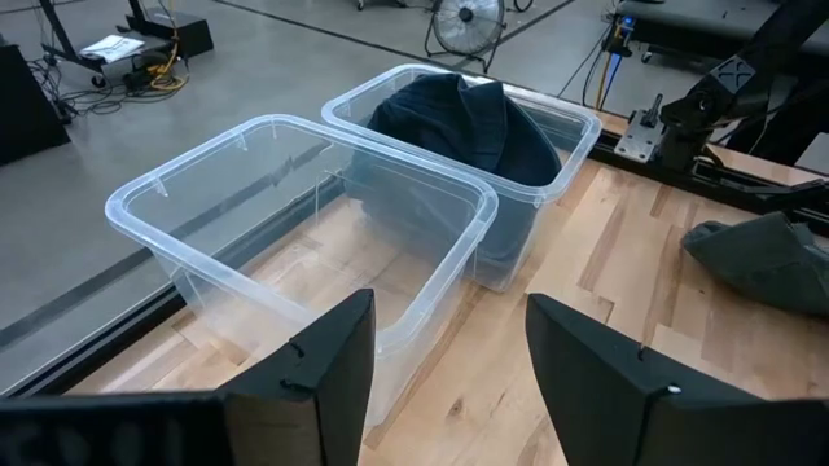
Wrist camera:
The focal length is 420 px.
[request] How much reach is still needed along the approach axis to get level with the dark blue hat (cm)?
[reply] 38.2 cm
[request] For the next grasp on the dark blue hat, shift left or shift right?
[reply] right
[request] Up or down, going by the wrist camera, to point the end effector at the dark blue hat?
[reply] up
